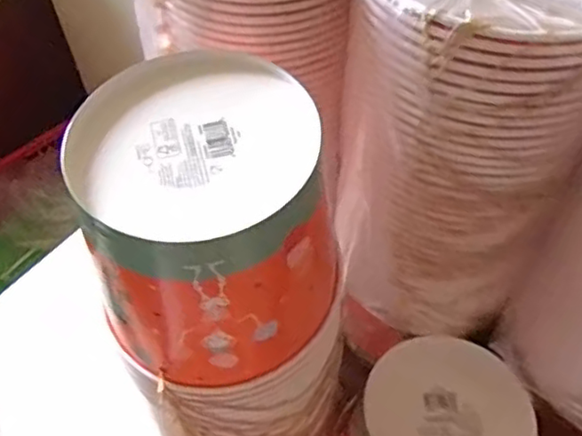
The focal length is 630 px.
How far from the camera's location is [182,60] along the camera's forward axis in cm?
36.4

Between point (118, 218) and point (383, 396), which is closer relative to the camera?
point (118, 218)

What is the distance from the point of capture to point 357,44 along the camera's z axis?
396 millimetres

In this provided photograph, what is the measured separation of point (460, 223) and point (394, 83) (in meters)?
0.113

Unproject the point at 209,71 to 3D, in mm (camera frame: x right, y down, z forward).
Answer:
(-48, -85, 361)

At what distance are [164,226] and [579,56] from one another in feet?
0.735

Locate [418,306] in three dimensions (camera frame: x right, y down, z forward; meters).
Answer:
(0.103, 0.072, 0.529)

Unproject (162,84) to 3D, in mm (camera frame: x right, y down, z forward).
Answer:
(-74, -77, 356)

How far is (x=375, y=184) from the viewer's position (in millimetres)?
439

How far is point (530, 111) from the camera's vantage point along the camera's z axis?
0.351 m

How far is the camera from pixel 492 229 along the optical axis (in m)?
0.431

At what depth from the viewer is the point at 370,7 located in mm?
364

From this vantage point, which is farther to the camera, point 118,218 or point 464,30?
point 464,30

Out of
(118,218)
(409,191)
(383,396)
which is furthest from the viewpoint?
(383,396)

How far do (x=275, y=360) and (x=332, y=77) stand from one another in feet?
0.703

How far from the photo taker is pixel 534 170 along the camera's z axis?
1.263 feet

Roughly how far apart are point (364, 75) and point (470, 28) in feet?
0.305

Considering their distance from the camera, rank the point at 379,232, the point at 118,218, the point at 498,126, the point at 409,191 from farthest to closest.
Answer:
1. the point at 379,232
2. the point at 409,191
3. the point at 498,126
4. the point at 118,218

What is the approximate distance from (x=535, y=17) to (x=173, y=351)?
26.1 cm

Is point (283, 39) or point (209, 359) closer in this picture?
point (209, 359)

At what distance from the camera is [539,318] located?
48.7 cm

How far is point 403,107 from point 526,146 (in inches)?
2.86

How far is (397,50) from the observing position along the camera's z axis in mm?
356
